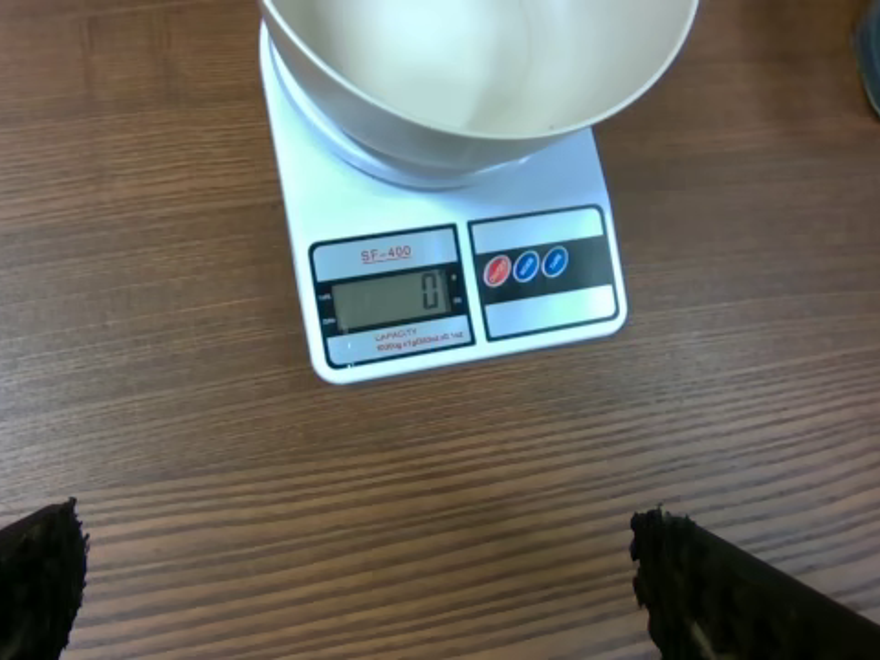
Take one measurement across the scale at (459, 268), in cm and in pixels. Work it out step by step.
Physical size ≈ 15.1 cm
Edges: (286, 208), (599, 156)
Size in the image = √((599 - 286)² + (208 - 156)²) = 317 px
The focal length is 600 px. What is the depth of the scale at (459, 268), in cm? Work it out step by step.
Distance = focal length × physical size / size in the image = 600 × 15.1 / 317 = 28.6 cm
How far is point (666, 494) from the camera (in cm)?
29.0
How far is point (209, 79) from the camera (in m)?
0.285
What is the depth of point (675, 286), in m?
0.307
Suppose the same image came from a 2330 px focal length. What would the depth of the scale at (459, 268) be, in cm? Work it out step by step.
Distance = focal length × physical size / size in the image = 2330 × 15.1 / 317 = 111.0 cm
